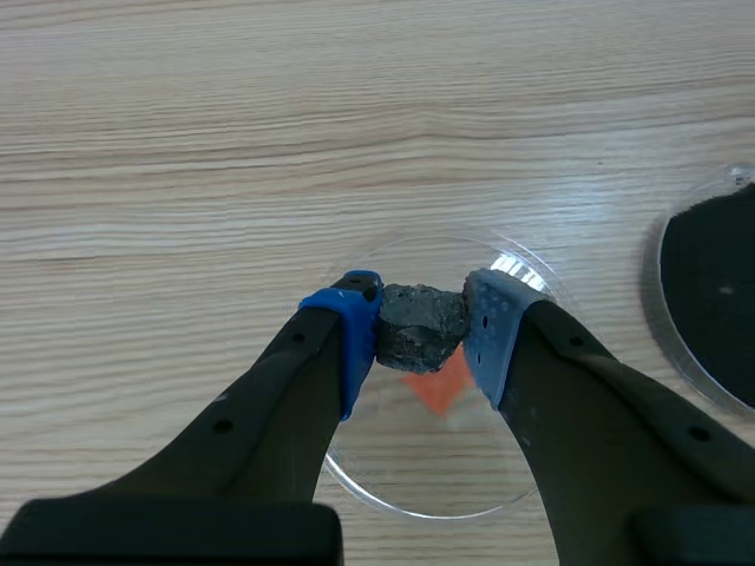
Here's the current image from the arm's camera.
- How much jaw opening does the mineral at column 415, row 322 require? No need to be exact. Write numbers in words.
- One inch.
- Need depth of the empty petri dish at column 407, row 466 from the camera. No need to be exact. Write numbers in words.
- Six inches.
